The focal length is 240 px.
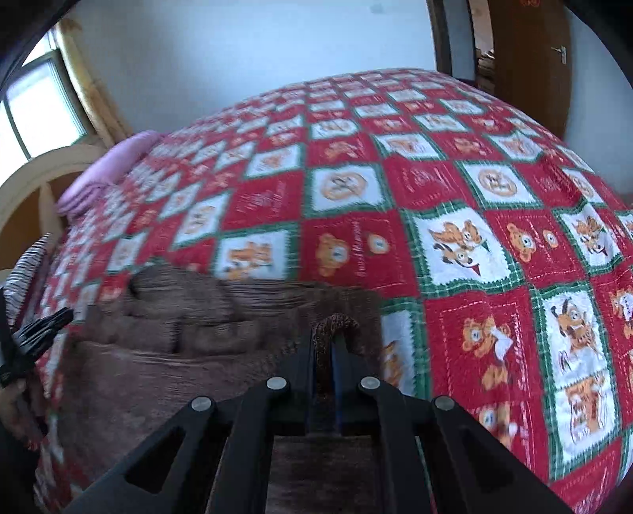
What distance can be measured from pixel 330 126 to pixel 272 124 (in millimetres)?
174

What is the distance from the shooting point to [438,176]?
8.94 inches

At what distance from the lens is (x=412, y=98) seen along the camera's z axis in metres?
0.406

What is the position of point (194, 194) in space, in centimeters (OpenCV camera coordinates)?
(-20.6, -12.8, 35.1)

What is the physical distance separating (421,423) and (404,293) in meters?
0.114

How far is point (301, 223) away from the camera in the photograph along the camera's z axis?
0.746ft

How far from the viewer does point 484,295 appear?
0.144 m

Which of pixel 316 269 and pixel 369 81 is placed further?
pixel 369 81

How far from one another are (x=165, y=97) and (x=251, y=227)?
78.22 inches

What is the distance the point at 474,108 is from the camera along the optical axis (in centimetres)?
33.6

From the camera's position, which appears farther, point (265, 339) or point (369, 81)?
point (369, 81)

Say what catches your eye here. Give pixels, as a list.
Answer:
- striped pillow (28, 269)
- window (35, 106)

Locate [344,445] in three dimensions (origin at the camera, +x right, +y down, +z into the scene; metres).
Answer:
(0.013, 0.089, 0.101)

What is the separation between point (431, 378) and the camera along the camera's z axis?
0.414ft

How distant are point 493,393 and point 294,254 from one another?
0.186 metres

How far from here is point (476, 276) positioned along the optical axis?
0.154 metres

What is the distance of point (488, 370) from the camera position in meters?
0.114

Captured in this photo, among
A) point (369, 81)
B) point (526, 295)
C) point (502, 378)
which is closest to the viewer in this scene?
point (502, 378)
